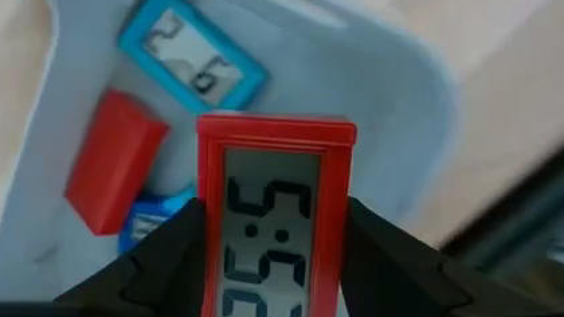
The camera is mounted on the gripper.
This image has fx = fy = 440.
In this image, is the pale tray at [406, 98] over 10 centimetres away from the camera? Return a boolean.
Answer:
true
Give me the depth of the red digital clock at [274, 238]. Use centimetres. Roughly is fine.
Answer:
I'd say 10 centimetres.
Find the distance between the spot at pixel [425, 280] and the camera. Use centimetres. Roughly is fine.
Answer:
Looks like 7 centimetres.
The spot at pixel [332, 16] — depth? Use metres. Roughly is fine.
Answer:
Approximately 0.20 metres.
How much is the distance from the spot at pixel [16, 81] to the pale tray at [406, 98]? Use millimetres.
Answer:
Best guess: 204 millimetres.
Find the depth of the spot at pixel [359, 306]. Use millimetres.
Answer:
It's 89 millimetres away.
